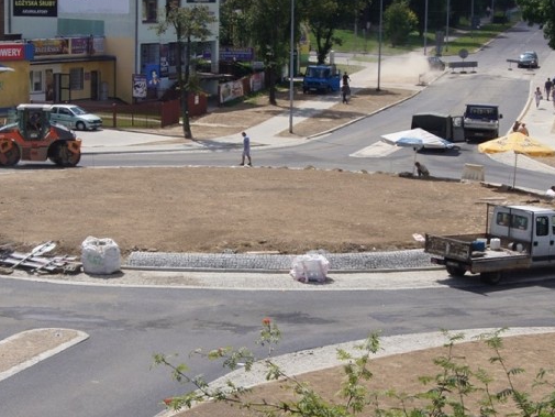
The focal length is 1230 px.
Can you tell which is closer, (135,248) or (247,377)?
(247,377)

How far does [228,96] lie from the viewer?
77.9 metres

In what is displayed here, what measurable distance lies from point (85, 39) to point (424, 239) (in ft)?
144

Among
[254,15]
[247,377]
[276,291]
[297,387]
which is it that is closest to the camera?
[297,387]

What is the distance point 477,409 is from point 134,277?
1244 cm

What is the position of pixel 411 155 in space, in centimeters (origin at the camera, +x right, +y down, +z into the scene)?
(624, -246, 5714)

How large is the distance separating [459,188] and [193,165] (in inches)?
456

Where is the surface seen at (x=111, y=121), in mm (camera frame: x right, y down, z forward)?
(-8906, -4659, 65819)

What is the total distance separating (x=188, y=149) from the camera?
57322 millimetres

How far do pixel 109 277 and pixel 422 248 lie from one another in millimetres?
8984

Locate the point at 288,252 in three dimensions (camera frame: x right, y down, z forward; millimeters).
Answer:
(298, 1192, 33243)

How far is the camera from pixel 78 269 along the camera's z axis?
31124 mm

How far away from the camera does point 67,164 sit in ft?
160

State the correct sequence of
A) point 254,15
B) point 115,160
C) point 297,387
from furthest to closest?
point 254,15 → point 115,160 → point 297,387

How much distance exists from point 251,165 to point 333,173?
4.05m

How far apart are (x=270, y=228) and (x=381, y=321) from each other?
8.82 meters

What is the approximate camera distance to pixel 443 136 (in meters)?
60.5

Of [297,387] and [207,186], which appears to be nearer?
[297,387]

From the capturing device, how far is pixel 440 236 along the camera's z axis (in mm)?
34107

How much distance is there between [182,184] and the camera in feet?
145

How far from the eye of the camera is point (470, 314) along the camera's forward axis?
28.7 meters

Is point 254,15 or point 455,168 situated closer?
point 455,168

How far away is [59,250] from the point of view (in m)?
32.6
